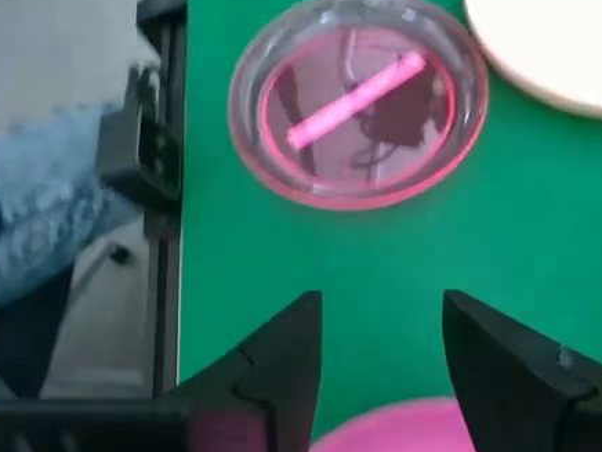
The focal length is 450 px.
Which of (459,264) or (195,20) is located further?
(195,20)

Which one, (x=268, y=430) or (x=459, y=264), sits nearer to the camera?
(x=268, y=430)

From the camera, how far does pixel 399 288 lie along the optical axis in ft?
0.791

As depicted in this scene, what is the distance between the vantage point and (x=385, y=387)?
8.80 inches

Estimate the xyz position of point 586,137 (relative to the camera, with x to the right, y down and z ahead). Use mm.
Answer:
(164, -51, 243)

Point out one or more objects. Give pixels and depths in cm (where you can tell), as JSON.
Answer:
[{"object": "pink see-through plate", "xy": [356, 97]}, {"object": "hot-pink plate", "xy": [398, 436], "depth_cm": 20.7}]

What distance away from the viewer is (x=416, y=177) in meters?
0.255

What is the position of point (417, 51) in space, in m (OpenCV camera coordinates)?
(0.076, -0.113, 0.284)

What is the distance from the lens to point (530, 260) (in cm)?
22.7

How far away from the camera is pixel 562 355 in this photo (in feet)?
0.223

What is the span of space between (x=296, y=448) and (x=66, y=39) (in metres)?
1.461

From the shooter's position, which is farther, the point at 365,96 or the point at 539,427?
the point at 365,96

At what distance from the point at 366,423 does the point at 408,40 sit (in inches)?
9.17

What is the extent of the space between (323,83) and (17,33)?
1.391 m

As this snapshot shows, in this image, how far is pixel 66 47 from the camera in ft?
4.136

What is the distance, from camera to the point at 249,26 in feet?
1.083

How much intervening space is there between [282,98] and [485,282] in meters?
0.170

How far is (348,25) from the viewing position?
0.996 feet
